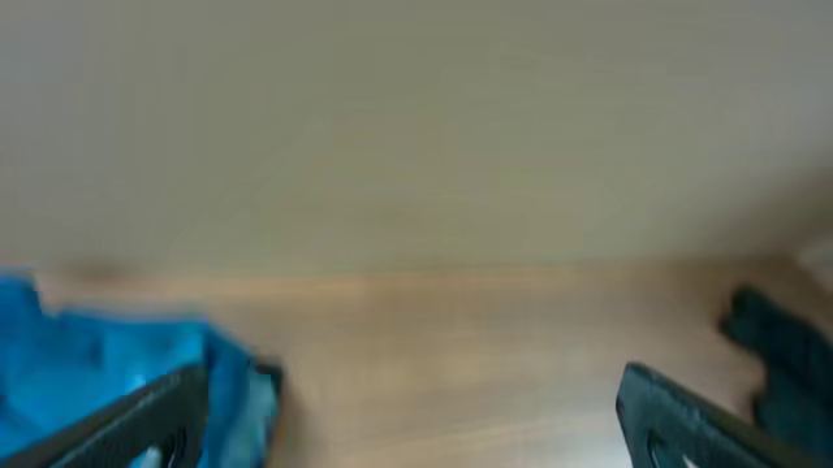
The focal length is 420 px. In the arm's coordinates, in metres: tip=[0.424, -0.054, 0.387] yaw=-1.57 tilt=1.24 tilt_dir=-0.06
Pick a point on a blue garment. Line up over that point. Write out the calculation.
Blue garment: pixel (82, 356)
Going straight down, the gripper lands: below the picture
Gap right in the picture ≈ -0.234 m
Gap up in the picture ≈ 0.131 m
Picture right, in the arm's axes = (cos(yaw), sin(yaw)) = (cos(-1.57), sin(-1.57)) = (0.001, -1.000)
Picture up, in the arm's axes = (-sin(yaw), cos(yaw)) = (1.000, 0.001)
Move = gap right · picture right + gap up · picture up = -0.234 · (0.001, -1.000) + 0.131 · (1.000, 0.001) = (0.131, 0.234) m
Target = tip + move = (0.424, -0.054) + (0.131, 0.234) = (0.555, 0.180) m
Distance to move = √(0.131² + 0.234²) = 0.268 m
Lined up to begin with (within 0.02 m)? 0.268 ≥ 0.02, so no
